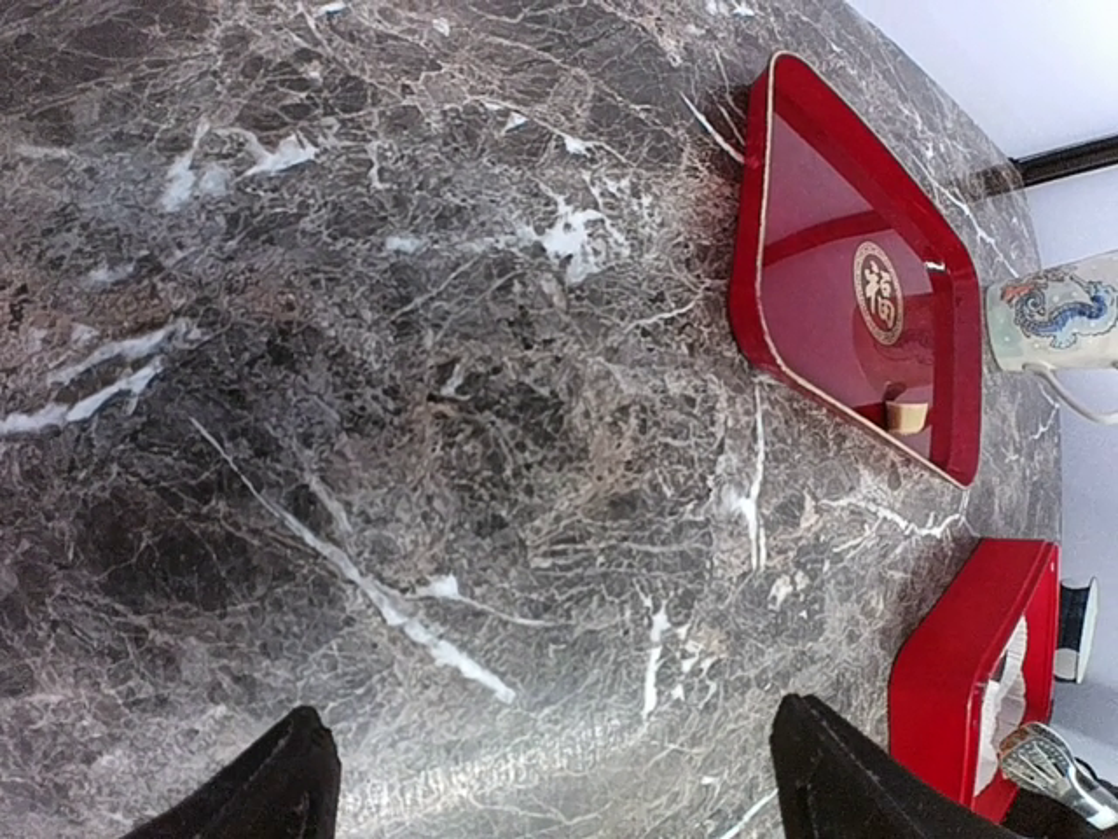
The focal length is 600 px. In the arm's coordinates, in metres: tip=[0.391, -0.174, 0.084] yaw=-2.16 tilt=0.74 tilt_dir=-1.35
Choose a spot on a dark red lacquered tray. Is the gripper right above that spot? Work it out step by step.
Dark red lacquered tray: at (856, 298)
Going straight down, the gripper lands at: (419, 646)
Gap right in the image ≈ 0.218 m
Gap up in the image ≈ 0.128 m
Image right, in the arm's axes = (cos(yaw), sin(yaw)) = (cos(-2.16), sin(-2.16)) = (-0.556, -0.831)
Image up, in the arm's axes = (-sin(yaw), cos(yaw)) = (0.831, -0.556)
Move = gap right · image right + gap up · image up = 0.218 · (-0.556, -0.831) + 0.128 · (0.831, -0.556) = (-0.015, -0.252) m
New position = tip + move = (0.391, -0.174) + (-0.015, -0.252) = (0.376, -0.426) m
Distance to move = √((-0.015)² + (-0.252)²) = 0.252 m
Lined up (within 0.02 m)? 0.252 ≥ 0.02, so no
